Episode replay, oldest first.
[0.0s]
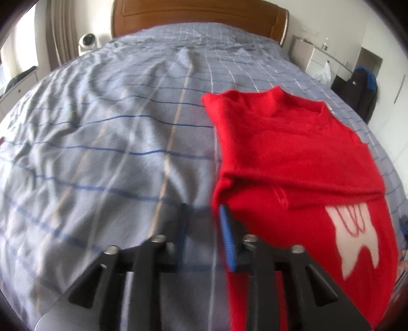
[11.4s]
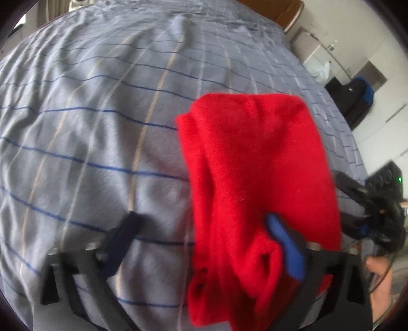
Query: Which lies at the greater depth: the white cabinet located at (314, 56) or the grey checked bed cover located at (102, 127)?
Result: the white cabinet
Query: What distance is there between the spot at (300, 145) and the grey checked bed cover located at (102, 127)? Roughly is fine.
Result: about 23 cm
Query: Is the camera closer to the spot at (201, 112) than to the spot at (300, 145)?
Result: yes
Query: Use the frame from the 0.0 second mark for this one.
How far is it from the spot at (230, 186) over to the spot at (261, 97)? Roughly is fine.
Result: about 20 cm
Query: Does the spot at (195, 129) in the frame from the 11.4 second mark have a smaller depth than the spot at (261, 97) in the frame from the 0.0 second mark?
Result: yes
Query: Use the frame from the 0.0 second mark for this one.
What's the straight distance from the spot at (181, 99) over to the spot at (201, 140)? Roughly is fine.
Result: about 10 cm
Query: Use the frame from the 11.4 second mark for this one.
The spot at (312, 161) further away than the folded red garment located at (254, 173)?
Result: yes
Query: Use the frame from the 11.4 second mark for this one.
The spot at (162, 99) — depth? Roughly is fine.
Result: about 18 cm
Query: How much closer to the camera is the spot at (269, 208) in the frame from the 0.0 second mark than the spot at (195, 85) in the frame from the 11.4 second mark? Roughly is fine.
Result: 8 cm
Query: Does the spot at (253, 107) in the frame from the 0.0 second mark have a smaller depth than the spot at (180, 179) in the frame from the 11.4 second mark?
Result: no
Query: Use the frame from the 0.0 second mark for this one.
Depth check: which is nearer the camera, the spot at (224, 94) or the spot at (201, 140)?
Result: the spot at (201, 140)
